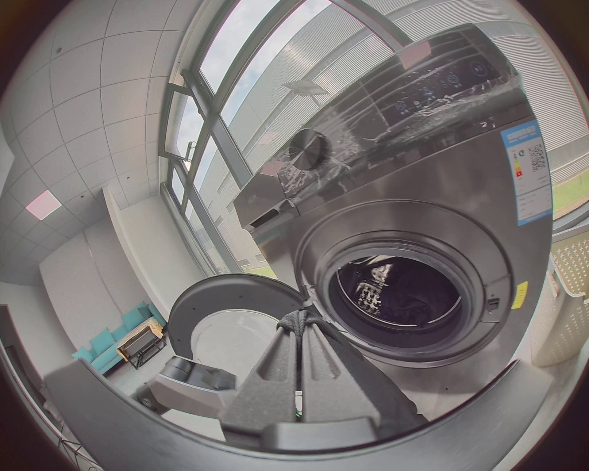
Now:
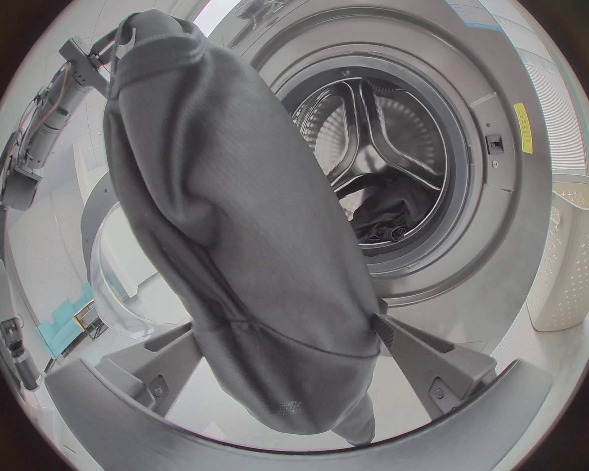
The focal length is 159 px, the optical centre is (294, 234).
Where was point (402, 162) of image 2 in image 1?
hidden
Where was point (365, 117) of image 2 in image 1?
hidden
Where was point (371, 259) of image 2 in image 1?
[405, 341]
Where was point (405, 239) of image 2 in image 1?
[428, 328]
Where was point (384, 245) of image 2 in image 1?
[414, 329]
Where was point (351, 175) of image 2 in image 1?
hidden
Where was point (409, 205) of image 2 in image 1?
[434, 308]
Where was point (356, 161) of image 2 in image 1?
hidden
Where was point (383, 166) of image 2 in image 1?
hidden
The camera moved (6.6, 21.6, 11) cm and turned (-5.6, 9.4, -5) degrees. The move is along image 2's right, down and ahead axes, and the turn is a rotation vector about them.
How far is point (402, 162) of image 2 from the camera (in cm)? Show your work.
Same point in image 1: hidden, so can't triangulate
Depth ≈ 35.2 cm
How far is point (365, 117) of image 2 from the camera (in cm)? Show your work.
Same point in image 1: hidden, so can't triangulate
Depth ≈ 34.5 cm
